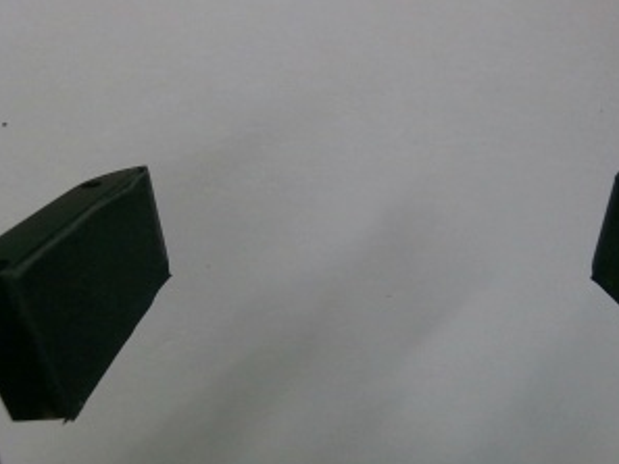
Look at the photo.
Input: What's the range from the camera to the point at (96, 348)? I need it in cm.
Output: About 7 centimeters.
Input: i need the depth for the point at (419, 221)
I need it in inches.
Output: About 7 inches.
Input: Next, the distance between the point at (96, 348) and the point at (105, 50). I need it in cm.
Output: About 18 centimeters.
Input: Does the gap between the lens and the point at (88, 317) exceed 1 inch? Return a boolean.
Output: True
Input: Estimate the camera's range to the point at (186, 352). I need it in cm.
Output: About 15 centimeters.
